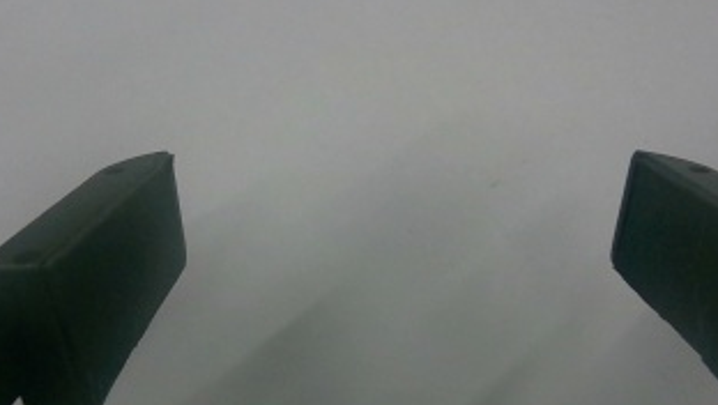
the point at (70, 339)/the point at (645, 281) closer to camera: the point at (70, 339)
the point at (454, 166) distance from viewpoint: 0.143 m
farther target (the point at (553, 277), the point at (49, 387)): the point at (553, 277)
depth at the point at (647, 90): 0.157 m
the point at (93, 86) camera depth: 0.164 m
